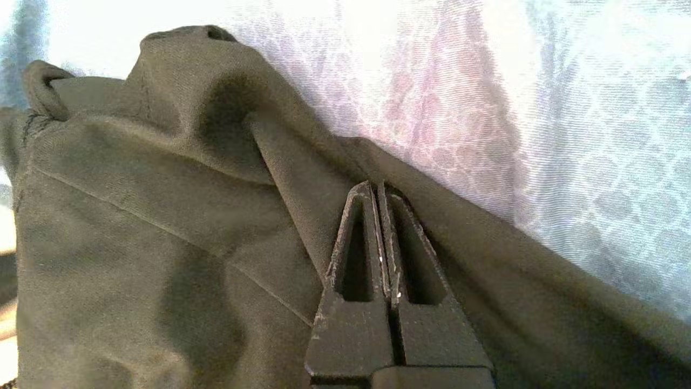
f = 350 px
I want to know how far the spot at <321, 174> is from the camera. I'd estimate 124 mm.
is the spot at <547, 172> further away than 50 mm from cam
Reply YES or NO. YES.
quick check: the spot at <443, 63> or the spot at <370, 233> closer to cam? Closer: the spot at <370, 233>
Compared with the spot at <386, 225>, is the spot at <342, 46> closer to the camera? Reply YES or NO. NO.
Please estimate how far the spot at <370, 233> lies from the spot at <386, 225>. ~6 mm
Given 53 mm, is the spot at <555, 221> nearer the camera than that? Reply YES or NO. NO.
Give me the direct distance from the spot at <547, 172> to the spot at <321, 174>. About 73 mm apart.
